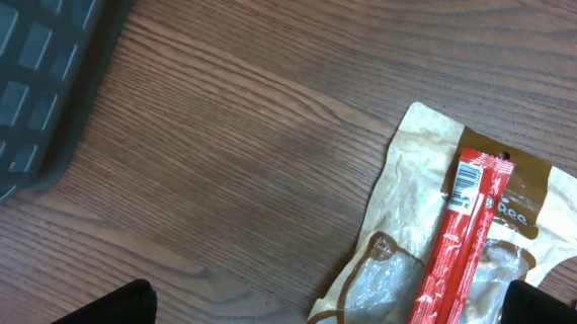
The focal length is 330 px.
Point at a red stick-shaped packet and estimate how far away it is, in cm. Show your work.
Position in the image: (484, 171)
Opposite edges: (432, 256), (475, 270)
Span in pixels = √((475 − 432)² + (270 − 256)²) = 45 px
True span ≈ 2.7 cm
Distance = focal length × true span ÷ span in pixels = 330 × 2.7 ÷ 45 = 19.8 cm
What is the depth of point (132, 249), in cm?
26.3
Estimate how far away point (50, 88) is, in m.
0.213
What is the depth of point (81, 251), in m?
0.266
